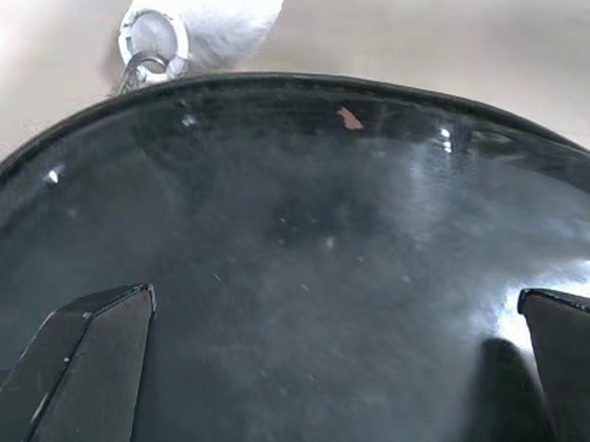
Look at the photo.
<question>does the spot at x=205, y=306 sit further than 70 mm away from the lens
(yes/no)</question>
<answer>Yes</answer>
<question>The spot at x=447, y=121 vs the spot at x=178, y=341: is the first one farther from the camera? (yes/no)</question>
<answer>Yes</answer>
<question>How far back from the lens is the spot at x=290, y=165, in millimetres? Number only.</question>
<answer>133</answer>
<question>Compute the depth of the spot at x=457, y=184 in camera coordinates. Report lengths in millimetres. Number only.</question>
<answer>134</answer>
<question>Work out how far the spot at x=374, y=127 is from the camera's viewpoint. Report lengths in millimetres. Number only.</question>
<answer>143</answer>
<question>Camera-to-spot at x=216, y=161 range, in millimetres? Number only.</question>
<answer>129</answer>
